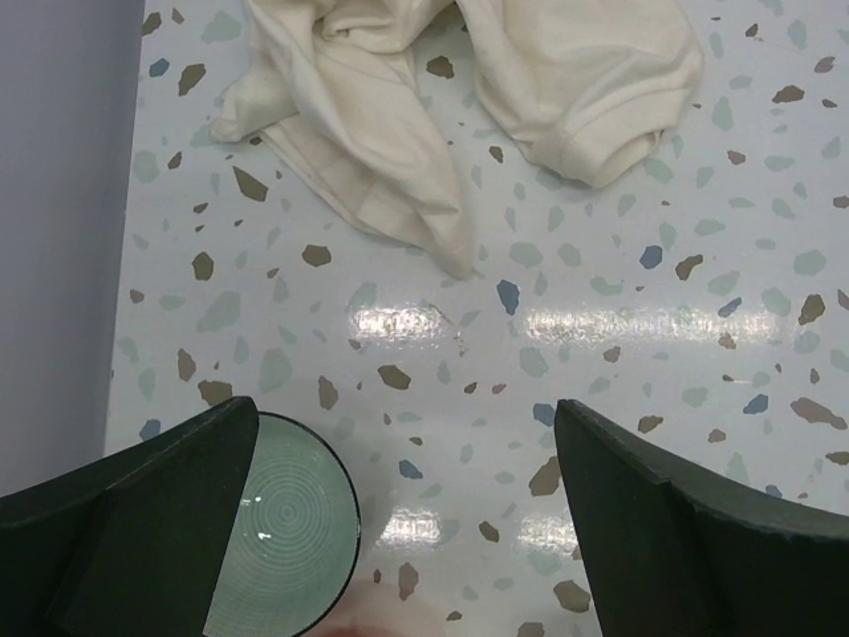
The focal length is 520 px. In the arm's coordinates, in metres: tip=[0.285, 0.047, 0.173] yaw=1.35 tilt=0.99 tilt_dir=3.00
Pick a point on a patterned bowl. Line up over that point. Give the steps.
Patterned bowl: at (289, 560)
Where the gripper would land: (446, 402)
Gap right in the picture ≈ -0.087 m
Gap up in the picture ≈ -0.089 m
Picture right, in the arm's axes = (cos(yaw), sin(yaw)) = (cos(1.35), sin(1.35)) = (0.219, 0.976)
Picture up, in the arm's axes = (-sin(yaw), cos(yaw)) = (-0.976, 0.219)
Move = gap right · picture right + gap up · picture up = -0.087 · (0.219, 0.976) + (-0.089) · (-0.976, 0.219) = (0.068, -0.104) m
New position = tip + move = (0.285, 0.047) + (0.068, -0.104) = (0.353, -0.057) m
Length of the move = √(0.068² + (-0.104)²) = 0.124 m
Already lined up (within 0.02 m)? 0.124 ≥ 0.02, so no
